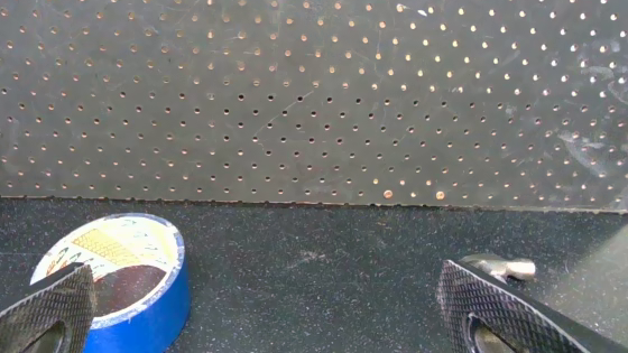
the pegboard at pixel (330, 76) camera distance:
31 cm
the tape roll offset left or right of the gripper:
left: 11 cm
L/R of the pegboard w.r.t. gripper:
right
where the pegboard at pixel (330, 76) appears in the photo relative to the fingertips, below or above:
above
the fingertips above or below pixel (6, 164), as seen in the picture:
below
